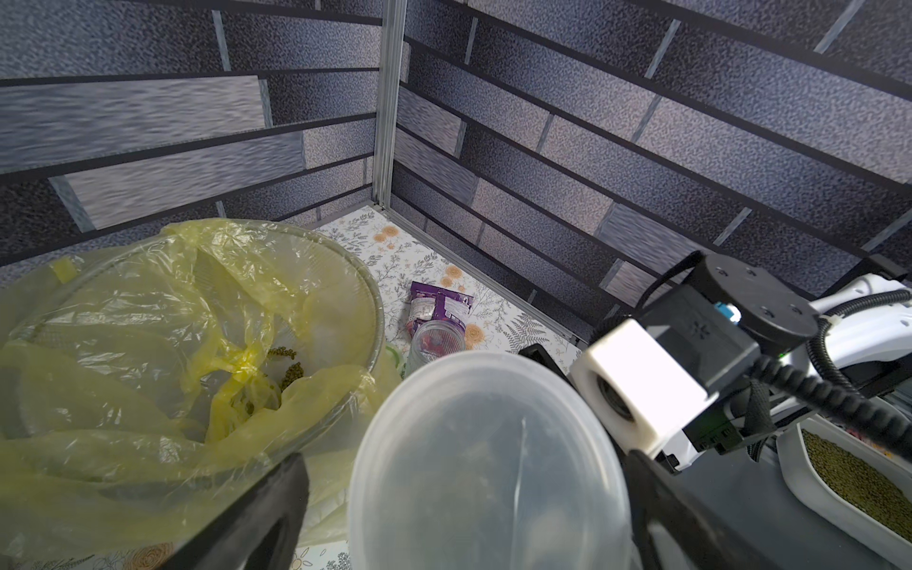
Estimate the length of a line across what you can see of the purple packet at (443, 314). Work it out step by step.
True size: about 11.3 cm
Opposite edges: (410, 307), (466, 320)
Size in the image = sqrt((466 - 410)^2 + (320 - 307)^2) = 57 px
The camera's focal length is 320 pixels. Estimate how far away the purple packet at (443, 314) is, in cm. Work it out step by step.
Distance from the camera = focal length * true size / size in the image = 320 * 11.3 / 57 = 63.4 cm
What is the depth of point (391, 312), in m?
0.640
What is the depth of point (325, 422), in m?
0.216
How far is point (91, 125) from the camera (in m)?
0.409
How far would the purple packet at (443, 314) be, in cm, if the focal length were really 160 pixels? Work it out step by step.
Distance from the camera = focal length * true size / size in the image = 160 * 11.3 / 57 = 31.7 cm
